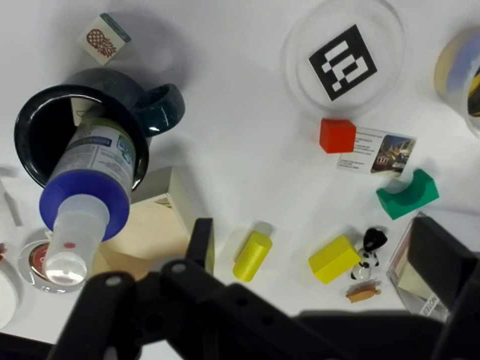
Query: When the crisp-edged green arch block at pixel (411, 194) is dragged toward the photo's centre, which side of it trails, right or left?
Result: Right
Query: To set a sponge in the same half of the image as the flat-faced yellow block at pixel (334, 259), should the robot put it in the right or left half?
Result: Right
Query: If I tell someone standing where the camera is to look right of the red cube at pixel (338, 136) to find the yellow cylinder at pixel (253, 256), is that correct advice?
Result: No
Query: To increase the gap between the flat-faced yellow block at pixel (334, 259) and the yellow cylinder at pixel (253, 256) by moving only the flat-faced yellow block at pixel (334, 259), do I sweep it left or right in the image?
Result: Right
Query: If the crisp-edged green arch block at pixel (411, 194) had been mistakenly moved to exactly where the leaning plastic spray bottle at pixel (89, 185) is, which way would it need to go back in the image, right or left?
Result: Right
